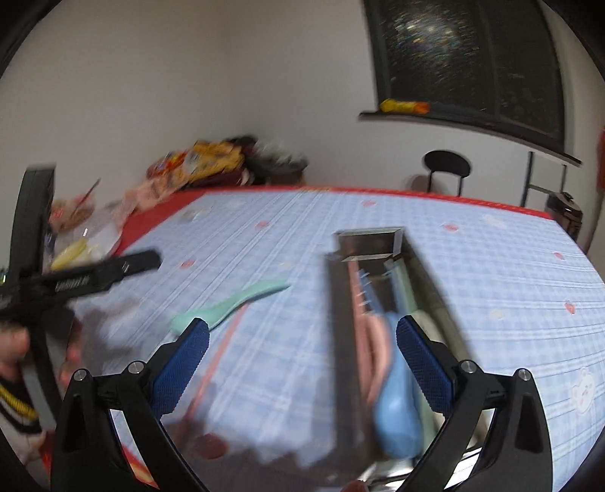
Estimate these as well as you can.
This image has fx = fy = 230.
Looking through the camera, the spot at pixel [193, 338] is about 8.9 cm away.
Of the spot at pixel [393, 167] and the spot at pixel [223, 429], the shallower in depth is the spot at pixel [223, 429].
The distance from the spot at pixel [475, 144] to the spot at pixel [193, 338] is 141.7 cm.
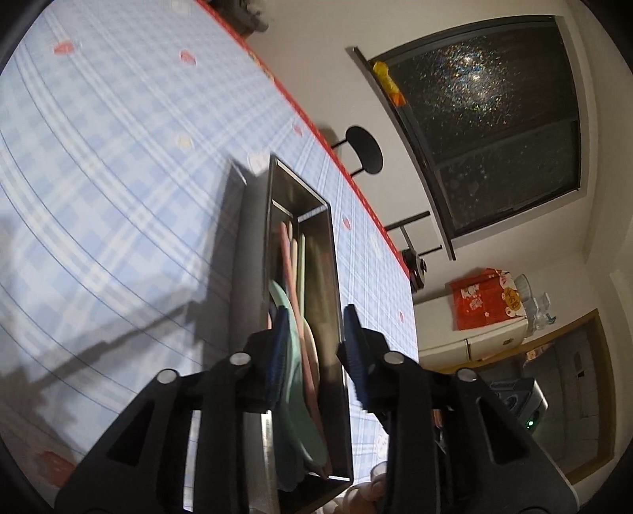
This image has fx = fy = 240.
Looking through the camera, the spot at pixel [311, 378] is about 17.3 cm away.
Of the spot at pixel [269, 93] and the spot at pixel [178, 282], the shallower in depth is the spot at pixel [178, 282].
The distance from the spot at pixel [276, 220] to the spot at pixel [178, 282] is 13.2 cm.
